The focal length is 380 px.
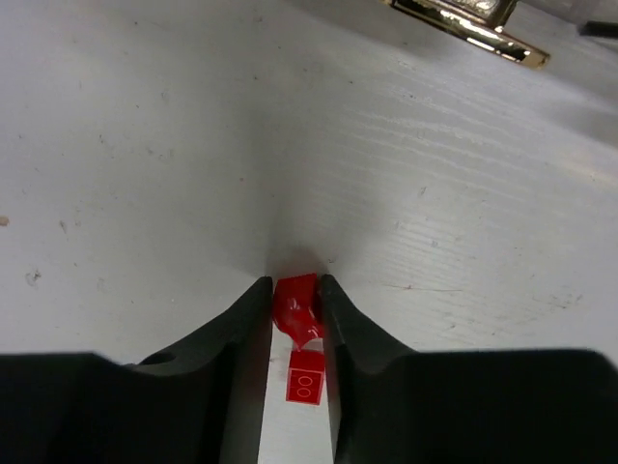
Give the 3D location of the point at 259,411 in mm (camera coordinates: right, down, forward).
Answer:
(-16, 53, 114)

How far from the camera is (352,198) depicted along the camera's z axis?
0.429 ft

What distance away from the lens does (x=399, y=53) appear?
106 millimetres

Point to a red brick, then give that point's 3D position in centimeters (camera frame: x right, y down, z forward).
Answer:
(305, 378), at (-0.2, 6.3, 16.7)

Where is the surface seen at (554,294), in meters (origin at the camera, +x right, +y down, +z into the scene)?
(0.093, 0.023, 0.145)

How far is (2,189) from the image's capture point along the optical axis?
0.141 m

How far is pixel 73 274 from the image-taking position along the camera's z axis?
160mm

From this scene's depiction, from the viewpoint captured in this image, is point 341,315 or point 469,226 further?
point 469,226

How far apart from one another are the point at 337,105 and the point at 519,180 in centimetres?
6.3

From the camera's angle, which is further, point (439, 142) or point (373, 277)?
point (373, 277)

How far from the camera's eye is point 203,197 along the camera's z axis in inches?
5.34

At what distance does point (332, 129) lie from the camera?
11.9cm

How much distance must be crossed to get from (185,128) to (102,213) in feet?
0.165

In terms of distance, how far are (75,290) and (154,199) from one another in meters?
0.065

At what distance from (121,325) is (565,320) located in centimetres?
19.1

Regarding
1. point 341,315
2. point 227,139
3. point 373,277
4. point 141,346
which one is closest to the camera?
point 341,315

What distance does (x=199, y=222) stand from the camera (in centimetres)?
14.1

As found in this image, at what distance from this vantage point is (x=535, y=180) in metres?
0.122
